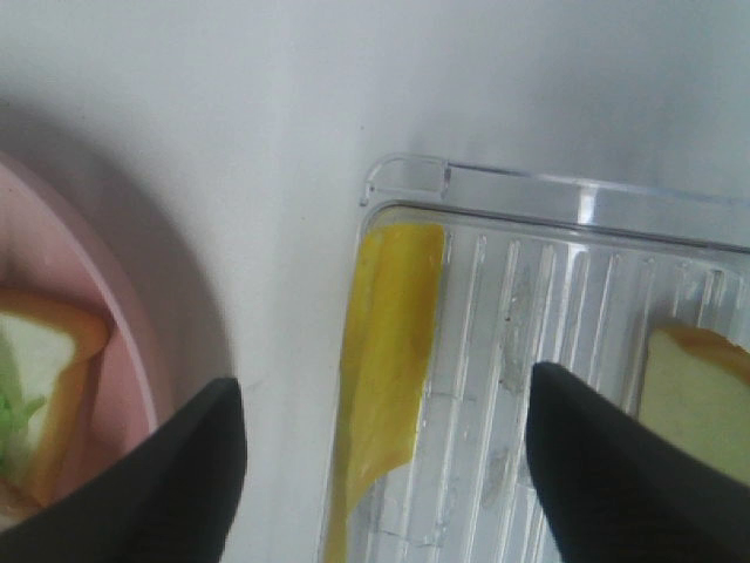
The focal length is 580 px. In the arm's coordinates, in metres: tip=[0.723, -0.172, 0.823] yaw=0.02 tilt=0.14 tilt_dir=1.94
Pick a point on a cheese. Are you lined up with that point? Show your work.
Cheese: pixel (387, 340)
Spot straight below the gripper: (381, 309)
Gap right in the picture: about 0.002 m
Gap up in the picture: about -0.010 m
Picture right, in the arm's axes = (cos(yaw), sin(yaw)) = (cos(0.02), sin(0.02)) = (1.000, 0.020)
Picture up, in the arm's axes = (-sin(yaw), cos(yaw)) = (-0.020, 1.000)
Move = gap right * picture right + gap up * picture up = 0.002 * (1.000, 0.020) + (-0.010) * (-0.020, 1.000) = (0.002, -0.010) m
Target = tip + move = (0.723, -0.172) + (0.002, -0.010) = (0.725, -0.182) m
Distance to move = sqrt(0.002^2 + (-0.010)^2) = 0.010 m
Lined up (within 0.02 m)? 0.010 < 0.02, so yes
